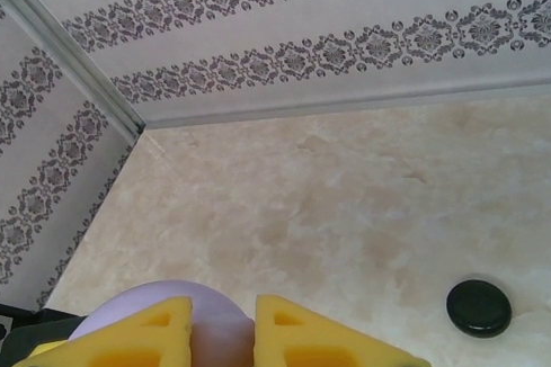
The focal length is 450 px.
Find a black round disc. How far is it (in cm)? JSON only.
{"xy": [479, 306], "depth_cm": 37.4}
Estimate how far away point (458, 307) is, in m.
0.382
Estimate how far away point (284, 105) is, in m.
0.712
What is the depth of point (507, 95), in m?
0.514
